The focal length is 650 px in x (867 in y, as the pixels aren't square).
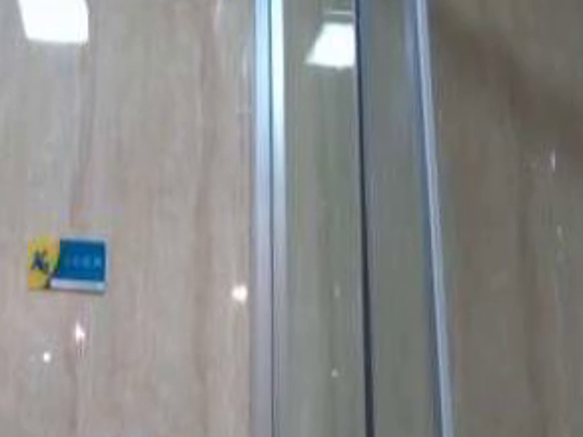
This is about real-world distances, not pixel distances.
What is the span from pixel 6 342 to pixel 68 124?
290 mm

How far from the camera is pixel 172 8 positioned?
3.747 ft

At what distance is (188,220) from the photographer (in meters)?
1.053

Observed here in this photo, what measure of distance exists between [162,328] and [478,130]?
624 millimetres

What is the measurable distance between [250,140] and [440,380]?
23.66 inches

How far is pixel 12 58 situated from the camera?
1046 mm

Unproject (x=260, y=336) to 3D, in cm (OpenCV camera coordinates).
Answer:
(-4.9, 13.8, 101.7)

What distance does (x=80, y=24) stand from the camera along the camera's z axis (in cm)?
109.1

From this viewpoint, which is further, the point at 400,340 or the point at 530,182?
the point at 530,182

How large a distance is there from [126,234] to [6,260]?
192 millimetres

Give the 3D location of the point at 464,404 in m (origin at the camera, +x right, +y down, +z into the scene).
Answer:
(0.273, 0.228, 1.100)

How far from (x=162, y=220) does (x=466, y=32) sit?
0.623 metres

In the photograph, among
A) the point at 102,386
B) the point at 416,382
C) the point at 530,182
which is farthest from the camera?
the point at 530,182

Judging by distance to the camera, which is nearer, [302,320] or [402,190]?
[402,190]

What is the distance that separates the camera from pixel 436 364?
0.589 m

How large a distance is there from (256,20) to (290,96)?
128 millimetres

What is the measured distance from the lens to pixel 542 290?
3.931 feet

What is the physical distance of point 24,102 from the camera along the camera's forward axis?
103.2cm

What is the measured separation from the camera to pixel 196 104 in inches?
43.61

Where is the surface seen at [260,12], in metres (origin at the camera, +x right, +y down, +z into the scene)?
(-0.058, -0.262, 1.159)

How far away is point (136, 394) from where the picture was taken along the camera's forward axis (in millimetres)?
958

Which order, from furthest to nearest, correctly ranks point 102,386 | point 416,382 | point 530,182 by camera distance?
point 530,182 > point 102,386 > point 416,382

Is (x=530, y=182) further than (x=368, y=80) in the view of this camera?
Yes
